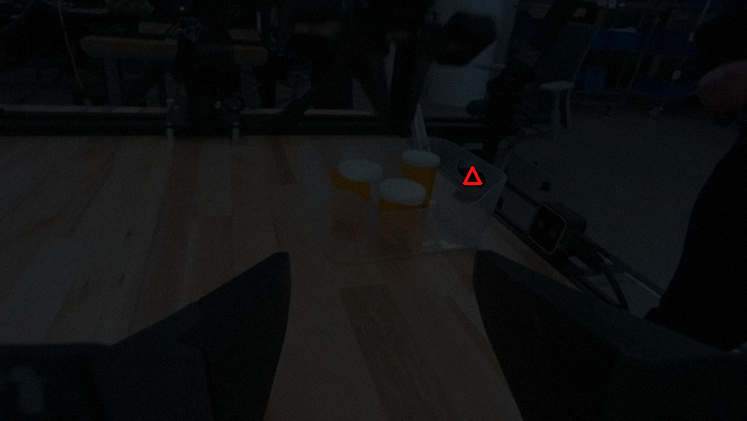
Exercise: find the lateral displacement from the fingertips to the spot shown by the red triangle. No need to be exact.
right by 13 cm

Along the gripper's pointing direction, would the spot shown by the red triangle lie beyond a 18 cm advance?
yes

